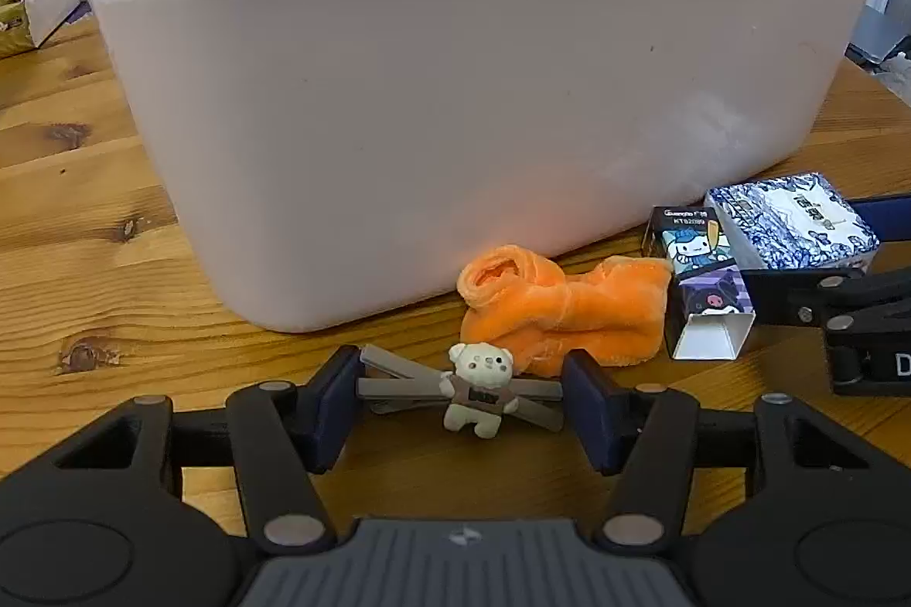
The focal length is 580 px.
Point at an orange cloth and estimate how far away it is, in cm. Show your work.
Location: (564, 312)
Endpoints: (466, 306), (664, 323)
Span in the image = sqrt((664 - 466)^2 + (323 - 306)^2) = 199 px
Physical span: about 5.9 cm
Distance from the camera = focal length * physical span / span in the image = 580 * 5.9 / 199 = 17.2 cm
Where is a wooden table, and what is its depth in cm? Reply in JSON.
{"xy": [39, 277], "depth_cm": 18.7}
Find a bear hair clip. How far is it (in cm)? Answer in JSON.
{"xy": [475, 394], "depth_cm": 14.5}
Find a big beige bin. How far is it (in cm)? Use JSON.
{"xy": [465, 76], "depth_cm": 12.1}
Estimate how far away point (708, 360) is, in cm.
17.1
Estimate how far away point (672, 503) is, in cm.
6.4
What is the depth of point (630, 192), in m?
0.179
